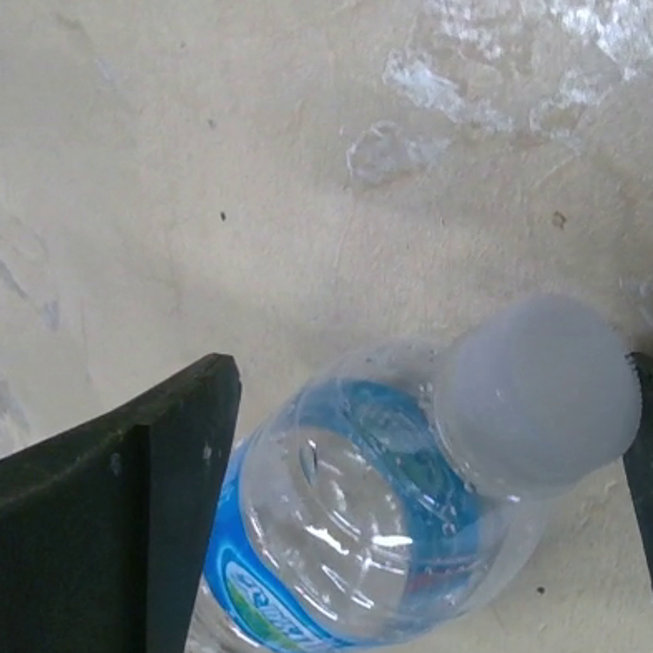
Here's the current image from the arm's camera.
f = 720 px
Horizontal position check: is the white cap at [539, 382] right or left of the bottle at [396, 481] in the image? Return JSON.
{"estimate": "right"}
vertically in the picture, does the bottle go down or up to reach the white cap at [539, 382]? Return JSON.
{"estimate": "up"}
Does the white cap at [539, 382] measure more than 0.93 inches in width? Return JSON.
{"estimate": true}
